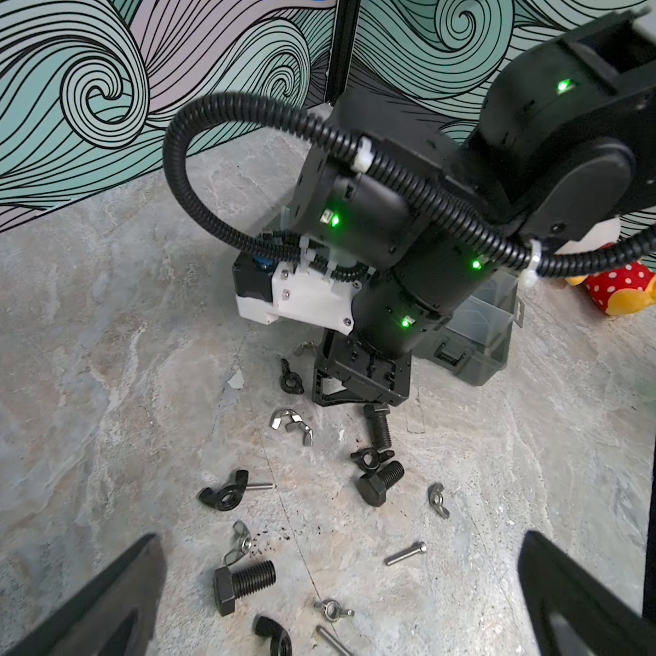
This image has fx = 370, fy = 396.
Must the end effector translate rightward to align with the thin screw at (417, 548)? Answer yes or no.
Yes.

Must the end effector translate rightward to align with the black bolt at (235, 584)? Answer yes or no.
No.

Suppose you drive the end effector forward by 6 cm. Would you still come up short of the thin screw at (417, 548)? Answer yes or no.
Yes.

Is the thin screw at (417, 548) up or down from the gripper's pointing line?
Down.

